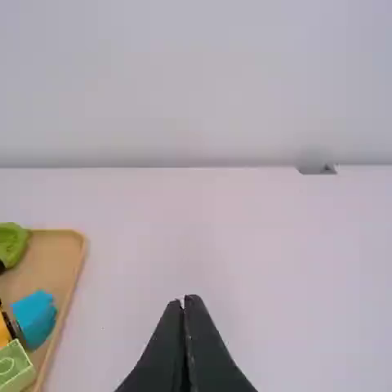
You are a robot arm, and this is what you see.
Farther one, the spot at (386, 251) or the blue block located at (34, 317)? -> spot at (386, 251)
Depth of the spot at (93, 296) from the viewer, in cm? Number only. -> 32.2
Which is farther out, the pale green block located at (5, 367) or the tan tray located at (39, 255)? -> tan tray
